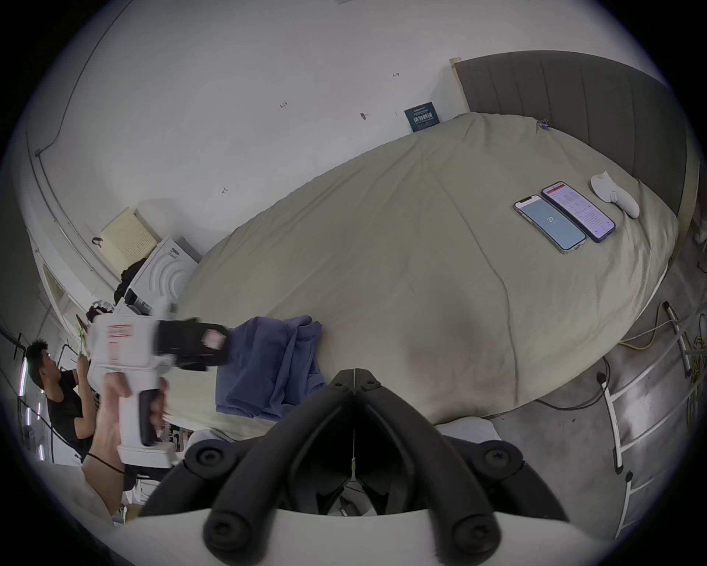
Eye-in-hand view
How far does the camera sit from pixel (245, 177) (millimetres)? 1110 millimetres
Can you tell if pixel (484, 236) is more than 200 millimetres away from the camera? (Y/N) Y
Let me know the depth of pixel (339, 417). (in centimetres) 7.2 centimetres
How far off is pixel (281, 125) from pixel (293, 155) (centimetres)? 20.3 centimetres
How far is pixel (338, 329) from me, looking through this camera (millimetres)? 329 millimetres
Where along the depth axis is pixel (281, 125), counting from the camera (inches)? 36.0 inches
